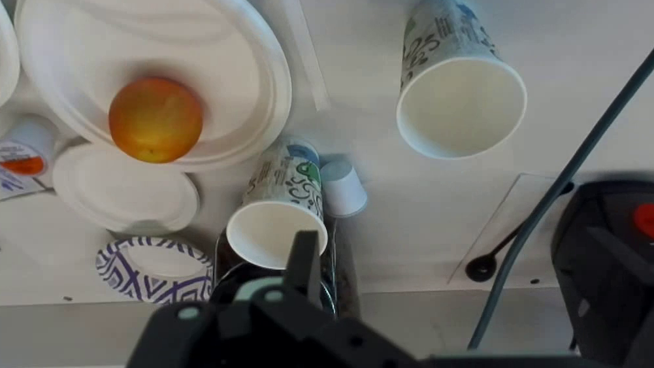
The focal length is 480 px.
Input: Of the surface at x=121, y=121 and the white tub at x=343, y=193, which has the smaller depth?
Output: The surface at x=121, y=121
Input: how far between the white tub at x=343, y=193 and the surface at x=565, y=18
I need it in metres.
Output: Approx. 0.263 m
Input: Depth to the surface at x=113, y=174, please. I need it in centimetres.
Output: Approx. 51.7 cm
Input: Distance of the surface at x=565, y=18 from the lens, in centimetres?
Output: Approx. 38.8 cm
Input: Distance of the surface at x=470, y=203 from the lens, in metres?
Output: Approx. 0.561 m
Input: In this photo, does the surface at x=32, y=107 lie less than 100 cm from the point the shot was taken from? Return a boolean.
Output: True
